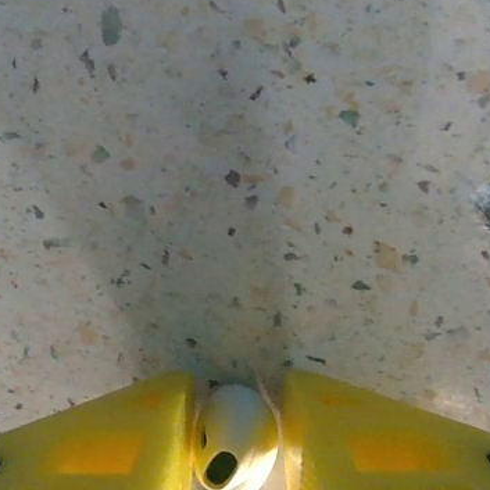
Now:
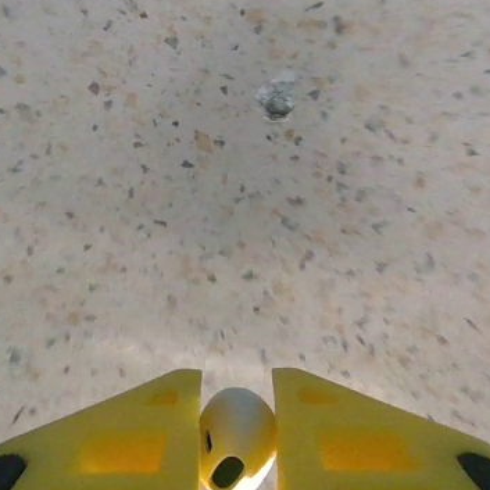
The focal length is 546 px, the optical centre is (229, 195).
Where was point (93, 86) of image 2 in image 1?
[231, 176]
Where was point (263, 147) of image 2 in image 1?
[475, 268]
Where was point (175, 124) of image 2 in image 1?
[347, 230]
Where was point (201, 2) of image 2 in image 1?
[399, 60]
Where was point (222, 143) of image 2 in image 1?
[415, 260]
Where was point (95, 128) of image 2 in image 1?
[231, 232]
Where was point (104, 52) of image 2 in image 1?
[250, 129]
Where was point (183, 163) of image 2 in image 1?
[356, 283]
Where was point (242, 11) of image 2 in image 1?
[461, 74]
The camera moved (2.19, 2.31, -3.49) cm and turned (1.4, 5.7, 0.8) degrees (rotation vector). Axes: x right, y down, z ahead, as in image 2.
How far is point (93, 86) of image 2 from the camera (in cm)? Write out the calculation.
Match in image 1: (231, 176)
Lens distortion: small
Corrected for the turn = (231, 176) rotated by (-1.4, -5.7, -0.8) degrees = (176, 190)
Parallax in y = 190 - 86 = 104 px
Pixels from centre = 190 - 195 = -5 px
Depth = (focal length * move down - pixels from centre * move ahead) / parallax = (546 * 2.31 - (-5) * (-3.49)) / 104 = (1261.26 - 17.45) / 104 = 1243.81 / 104 = 12.0 cm
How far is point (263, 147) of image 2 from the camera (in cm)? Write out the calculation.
Match in image 1: (475, 268)
Lens distortion: small
Corrected for the turn = (475, 268) rotated by (-1.4, -5.7, -0.8) degrees = (414, 276)
Parallax in x = 414 - 263 = 151 px
Pixels from centre = 414 - 229 = 185 px
Depth = (focal length * move right - pixels from centre * move ahead) / parallax = (546 * 2.19 - 185 * (-3.49)) / 151 = (1195.74 - (-645.65)) / 151 = 1841.39 / 151 = 12.2 cm
